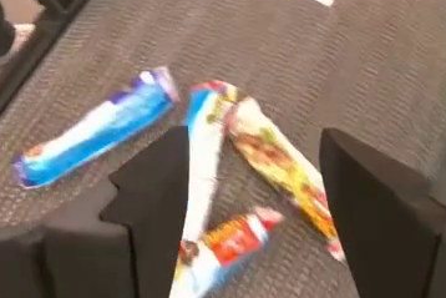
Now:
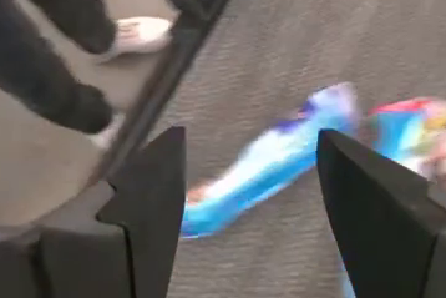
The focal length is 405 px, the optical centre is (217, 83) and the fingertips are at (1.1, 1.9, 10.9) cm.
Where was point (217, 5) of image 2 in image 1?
[76, 3]
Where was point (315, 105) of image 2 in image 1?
[141, 83]
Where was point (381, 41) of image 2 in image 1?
[201, 40]
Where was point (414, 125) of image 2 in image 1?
[211, 99]
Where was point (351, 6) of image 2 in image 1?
[183, 12]
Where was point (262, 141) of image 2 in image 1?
[98, 110]
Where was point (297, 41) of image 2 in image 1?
[138, 36]
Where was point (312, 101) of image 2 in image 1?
[138, 80]
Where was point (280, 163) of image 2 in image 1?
[110, 126]
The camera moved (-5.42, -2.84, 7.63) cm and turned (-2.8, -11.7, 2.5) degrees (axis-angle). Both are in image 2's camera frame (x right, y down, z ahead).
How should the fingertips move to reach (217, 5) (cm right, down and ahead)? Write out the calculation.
In image 1: (76, 3)
Lens distortion: small
Corrected for the turn = (76, 3) rotated by (2.8, 11.7, -2.5) degrees = (159, -9)
Shift in x = 159 - 217 = -58 px
Pixels from centre = 159 - 217 = -58 px
Depth = (focal length × move right - pixels from centre × move ahead) / shift = (405 × (-5.42) - (-58) × 7.63) / (-58) = (-2195.1 - (-442.54)) / (-58) = -1752.56 / (-58) = 30.2 cm
Right of the camera = (x - centre x) × depth / focal length = (217 - 217) × 30.2 / 405 = 0.0 cm
Down from the camera = (y - centre y) × depth / focal length = (5 - 83) × 30.2 / 405 = -5.8 cm
From the fingertips = (right, down, depth) - fingertips = (0.0, -5.8, 30.2) - (1.1, 1.9, 10.9) = (-1.1, -7.7, 19.3) cm
Would closing now pinch that exact spot? no
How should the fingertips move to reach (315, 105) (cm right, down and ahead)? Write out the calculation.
In image 1: (141, 83)
Lens distortion: small
Corrected for the turn = (141, 83) rotated by (2.8, 11.7, -2.5) degrees = (224, 65)
Shift in x = 224 - 315 = -91 px
Pixels from centre = 224 - 217 = 7 px
Depth = (focal length × move right - pixels from centre × move ahead) / shift = (405 × (-5.42) - 7 × 7.63) / (-91) = (-2195.1 - 53.41) / (-91) = -2248.51 / (-91) = 24.7 cm
Right of the camera = (x - centre x) × depth / focal length = (315 - 217) × 24.7 / 405 = 6.0 cm
Down from the camera = (y - centre y) × depth / focal length = (105 - 83) × 24.7 / 405 = 1.3 cm
From the fingertips = (right, down, depth) - fingertips = (6.0, 1.3, 24.7) - (1.1, 1.9, 10.9) = (4.9, -0.6, 13.8) cm
Would closing now pinch that exact spot? no
